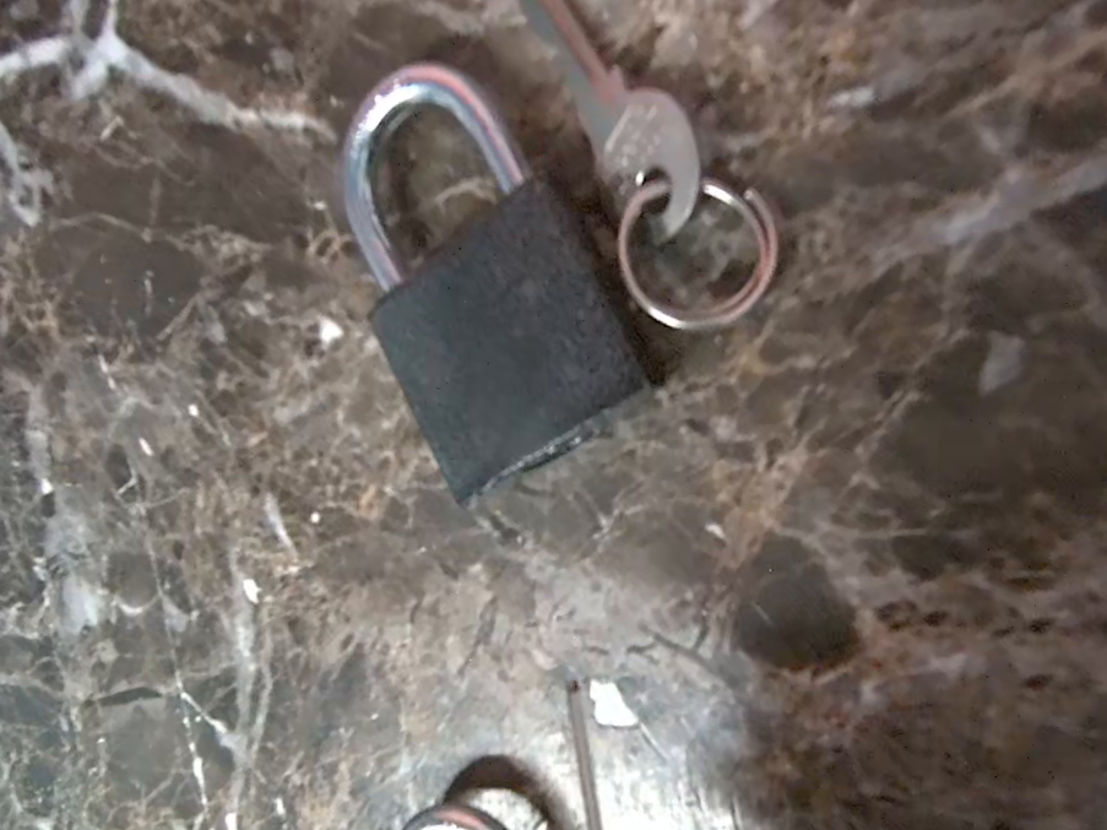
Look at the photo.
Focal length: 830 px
Operator: What's the grasp width for the dark grey padlock seen at (502, 332), in inches?
Robot: 1.2 in
Operator: Measure longest side of the dark grey padlock seen at (502, 332). Report lengths in inches.
Robot: 2.0 in
Operator: Could you estimate how far the key seen at (641, 129) is from the camera, in inches?
Robot: 3.9 in
